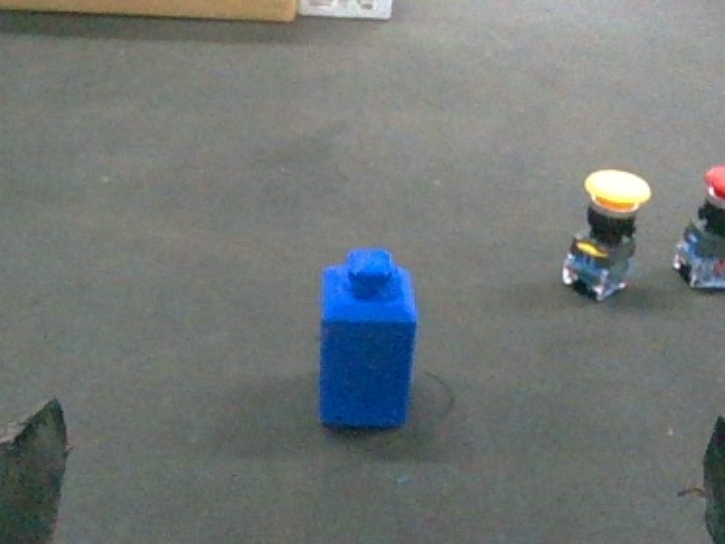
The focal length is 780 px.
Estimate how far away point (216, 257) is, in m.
0.56
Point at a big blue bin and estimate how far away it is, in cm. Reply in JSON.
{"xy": [369, 313], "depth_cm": 37.7}
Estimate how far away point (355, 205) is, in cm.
63.8
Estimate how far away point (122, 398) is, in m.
0.43
